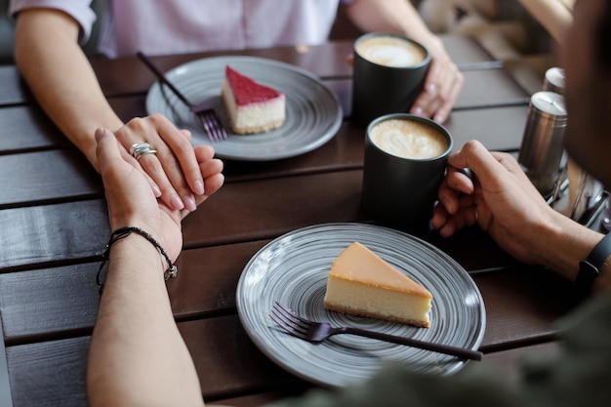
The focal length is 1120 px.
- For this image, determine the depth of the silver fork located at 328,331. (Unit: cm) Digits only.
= 93.0
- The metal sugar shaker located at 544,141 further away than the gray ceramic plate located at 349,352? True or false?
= True
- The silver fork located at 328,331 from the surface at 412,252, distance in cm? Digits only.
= 13.4
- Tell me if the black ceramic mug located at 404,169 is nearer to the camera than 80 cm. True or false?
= False
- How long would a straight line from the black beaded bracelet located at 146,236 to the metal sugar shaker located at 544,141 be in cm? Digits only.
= 41.6
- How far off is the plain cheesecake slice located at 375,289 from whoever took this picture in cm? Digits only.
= 94.8
